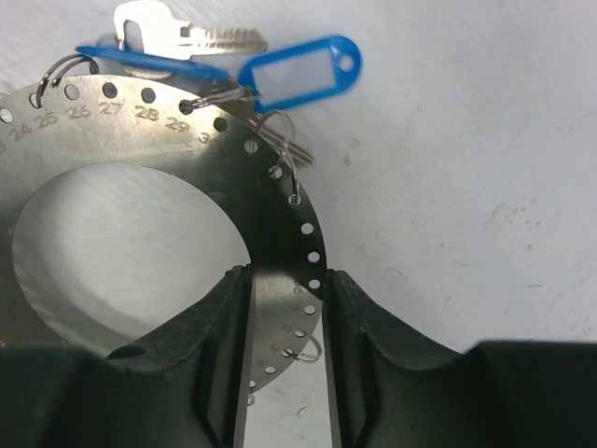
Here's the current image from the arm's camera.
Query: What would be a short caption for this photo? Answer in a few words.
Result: Keys on a numbered metal ring
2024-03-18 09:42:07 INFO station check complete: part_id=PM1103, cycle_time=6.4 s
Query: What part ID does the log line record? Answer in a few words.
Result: PM1103
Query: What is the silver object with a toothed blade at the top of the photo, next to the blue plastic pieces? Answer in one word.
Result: Key
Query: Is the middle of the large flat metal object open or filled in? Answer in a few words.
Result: Open in the middle
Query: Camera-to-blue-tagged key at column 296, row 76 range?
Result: 156 millimeters
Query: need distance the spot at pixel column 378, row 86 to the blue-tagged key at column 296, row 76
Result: 34 millimeters
